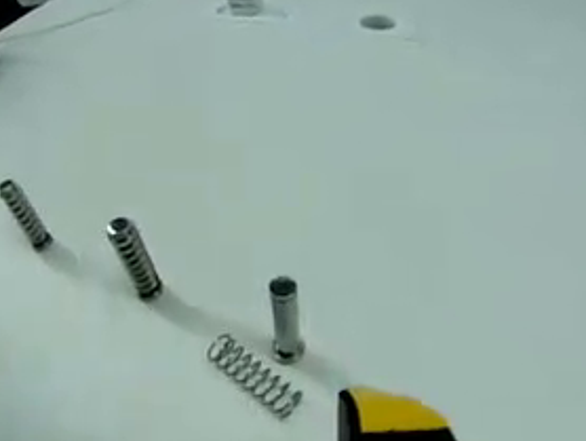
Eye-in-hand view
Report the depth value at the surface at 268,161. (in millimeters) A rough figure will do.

322 millimeters

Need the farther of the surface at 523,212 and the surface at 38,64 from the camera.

The surface at 38,64

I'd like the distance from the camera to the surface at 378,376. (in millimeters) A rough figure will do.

209 millimeters

